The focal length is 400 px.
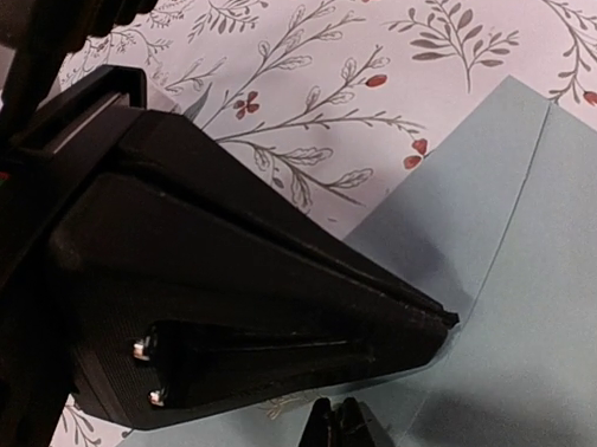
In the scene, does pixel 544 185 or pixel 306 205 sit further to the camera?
pixel 306 205

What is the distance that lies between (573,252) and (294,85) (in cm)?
11.9

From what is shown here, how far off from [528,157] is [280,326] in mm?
84

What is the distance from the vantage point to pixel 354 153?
0.130 m

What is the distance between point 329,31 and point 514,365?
0.480 ft

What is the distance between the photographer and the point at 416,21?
14.0 centimetres

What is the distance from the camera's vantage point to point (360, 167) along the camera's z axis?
12.7cm

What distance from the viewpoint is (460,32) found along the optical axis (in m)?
0.128

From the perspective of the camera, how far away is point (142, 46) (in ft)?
0.825

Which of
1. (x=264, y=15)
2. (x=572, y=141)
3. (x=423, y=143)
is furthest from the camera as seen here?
(x=264, y=15)

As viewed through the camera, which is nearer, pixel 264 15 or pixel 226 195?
pixel 226 195

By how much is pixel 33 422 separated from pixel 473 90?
0.146m

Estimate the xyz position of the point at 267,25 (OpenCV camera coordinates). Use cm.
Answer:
(-1.7, -9.9, 18.6)

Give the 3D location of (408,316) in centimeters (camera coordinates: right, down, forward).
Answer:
(2.2, 1.9, 7.9)

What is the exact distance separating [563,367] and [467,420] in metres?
0.027

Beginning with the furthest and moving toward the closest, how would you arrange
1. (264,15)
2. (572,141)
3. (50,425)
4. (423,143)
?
1. (264,15)
2. (423,143)
3. (572,141)
4. (50,425)

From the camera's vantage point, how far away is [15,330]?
0.045 meters

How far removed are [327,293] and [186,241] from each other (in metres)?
0.026

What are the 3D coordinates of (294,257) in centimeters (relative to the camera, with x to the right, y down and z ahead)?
(-0.1, 0.6, 7.2)

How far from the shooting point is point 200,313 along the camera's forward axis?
0.204ft

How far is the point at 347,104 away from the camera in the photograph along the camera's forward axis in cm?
13.9

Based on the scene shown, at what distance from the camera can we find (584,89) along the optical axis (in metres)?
0.098

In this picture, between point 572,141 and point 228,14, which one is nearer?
point 572,141
